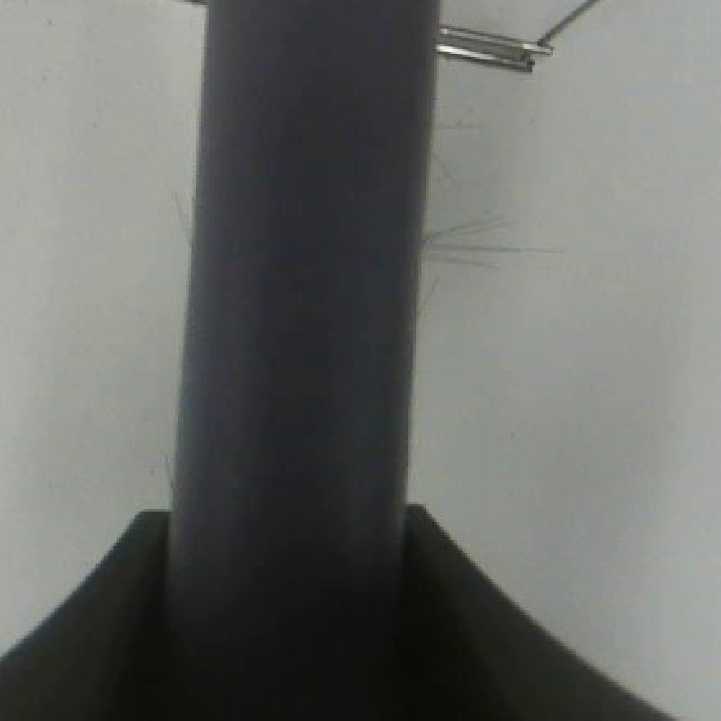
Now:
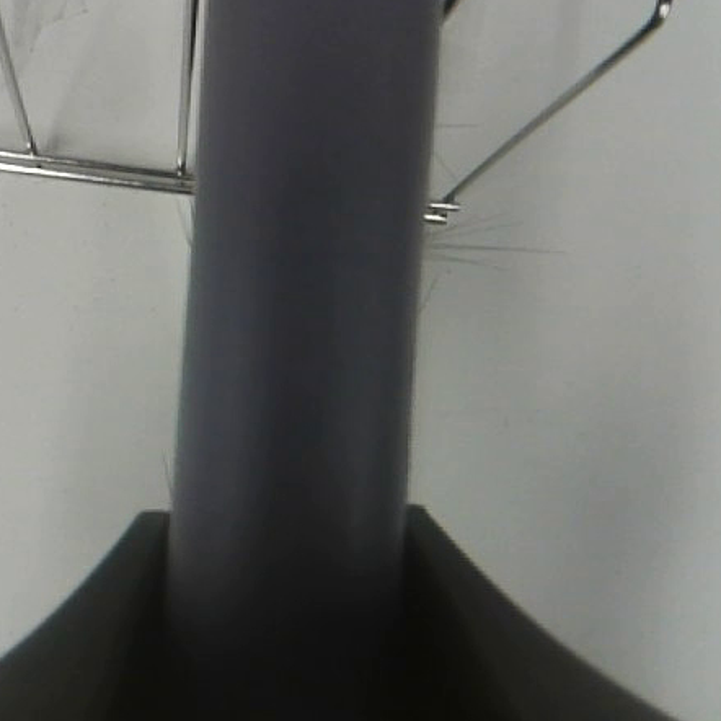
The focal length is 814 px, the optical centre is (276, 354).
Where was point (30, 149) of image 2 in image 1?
out of view
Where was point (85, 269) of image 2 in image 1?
[167, 83]
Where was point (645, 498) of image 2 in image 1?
[704, 355]
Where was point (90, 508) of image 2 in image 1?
[164, 329]
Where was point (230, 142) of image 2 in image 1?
moved
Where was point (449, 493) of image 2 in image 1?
[517, 339]
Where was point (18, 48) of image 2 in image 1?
out of view
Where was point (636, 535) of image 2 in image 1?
[693, 391]
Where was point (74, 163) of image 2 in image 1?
out of view
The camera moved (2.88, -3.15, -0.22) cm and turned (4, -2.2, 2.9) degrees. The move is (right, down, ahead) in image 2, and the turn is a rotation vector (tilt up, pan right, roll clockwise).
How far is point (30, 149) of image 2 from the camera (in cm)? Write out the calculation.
Same point in image 1: out of view, so can't triangulate
Depth: about 22.1 cm
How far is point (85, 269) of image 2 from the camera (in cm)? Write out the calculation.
Same point in image 1: (167, 83)
Lens distortion: small
Without the rotation = (167, 83) rotated by (-4, 2.2, -2.9) degrees = (189, 151)
Shift in y = 151 - 269 = -118 px
Pixels from centre = 151 - 354 = -203 px
Depth = (focal length * move down - pixels from centre * move ahead) / shift = (814 * (-3.15) - (-203) * (-0.22)) / (-118) = (-2564.1 - 44.66) / (-118) = -2608.76 / (-118) = 22.1 cm
